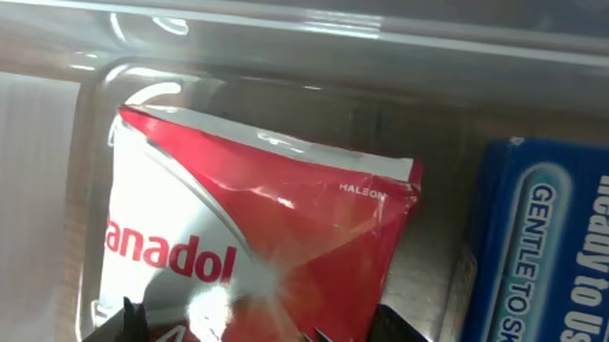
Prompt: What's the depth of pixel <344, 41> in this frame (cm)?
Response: Around 12.3 centimeters

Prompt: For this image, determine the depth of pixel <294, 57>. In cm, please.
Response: Around 12.6 centimeters

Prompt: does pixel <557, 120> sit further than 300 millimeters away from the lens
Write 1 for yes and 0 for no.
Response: 0

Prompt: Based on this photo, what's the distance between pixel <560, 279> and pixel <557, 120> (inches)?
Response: Around 1.7 inches

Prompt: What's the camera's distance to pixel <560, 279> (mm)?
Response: Around 88 millimeters

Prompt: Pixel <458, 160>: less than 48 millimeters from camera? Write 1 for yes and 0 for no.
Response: 0

